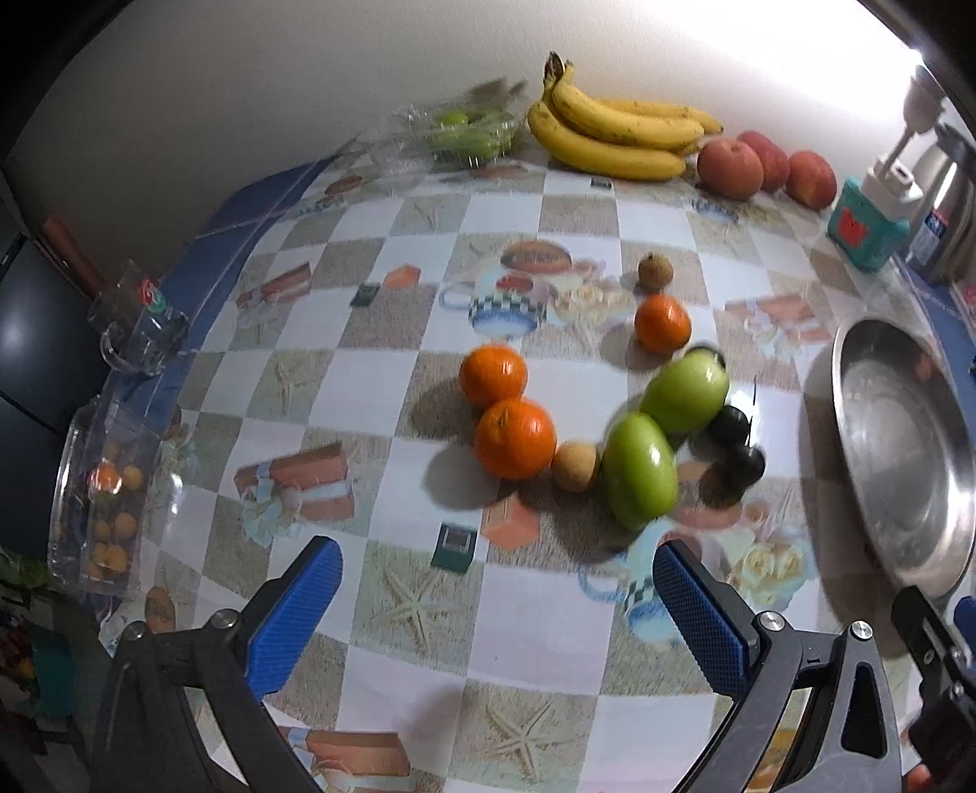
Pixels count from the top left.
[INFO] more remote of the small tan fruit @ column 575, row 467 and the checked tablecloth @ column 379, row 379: checked tablecloth
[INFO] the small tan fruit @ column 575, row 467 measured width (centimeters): 2
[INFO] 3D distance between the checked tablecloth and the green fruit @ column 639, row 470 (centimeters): 17
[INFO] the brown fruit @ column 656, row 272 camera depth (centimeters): 22
